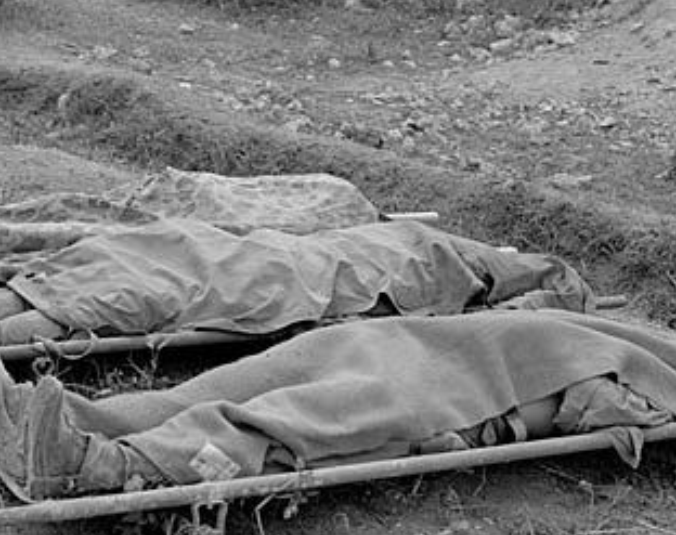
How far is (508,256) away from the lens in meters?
5.34

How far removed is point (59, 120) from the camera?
356 inches

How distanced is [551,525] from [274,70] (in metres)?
7.20

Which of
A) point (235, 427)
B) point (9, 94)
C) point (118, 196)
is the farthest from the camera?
point (9, 94)

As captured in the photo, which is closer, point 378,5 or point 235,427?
point 235,427

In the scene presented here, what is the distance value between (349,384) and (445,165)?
14.2 feet

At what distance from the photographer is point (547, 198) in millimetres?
7309

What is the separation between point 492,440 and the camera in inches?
167

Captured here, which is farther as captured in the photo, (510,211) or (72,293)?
(510,211)

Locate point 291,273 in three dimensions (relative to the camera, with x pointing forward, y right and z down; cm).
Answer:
(492, -14, 2)

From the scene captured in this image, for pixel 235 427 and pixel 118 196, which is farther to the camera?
pixel 118 196

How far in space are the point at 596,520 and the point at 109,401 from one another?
128 cm

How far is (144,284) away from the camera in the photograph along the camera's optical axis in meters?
4.83

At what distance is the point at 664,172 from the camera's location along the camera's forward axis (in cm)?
821

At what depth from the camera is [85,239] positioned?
509 cm

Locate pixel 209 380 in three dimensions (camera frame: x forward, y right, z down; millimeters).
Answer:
(4080, -329, 287)

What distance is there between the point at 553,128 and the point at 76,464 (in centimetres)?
593

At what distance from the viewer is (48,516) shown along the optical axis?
3521 mm

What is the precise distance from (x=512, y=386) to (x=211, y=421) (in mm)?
880

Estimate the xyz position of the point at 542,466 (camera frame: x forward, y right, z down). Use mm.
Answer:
(4382, 553, 538)

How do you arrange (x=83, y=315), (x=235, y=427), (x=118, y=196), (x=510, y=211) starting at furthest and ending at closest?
(x=510, y=211), (x=118, y=196), (x=83, y=315), (x=235, y=427)

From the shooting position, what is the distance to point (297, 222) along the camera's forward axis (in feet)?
18.8

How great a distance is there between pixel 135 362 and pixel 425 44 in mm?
7331
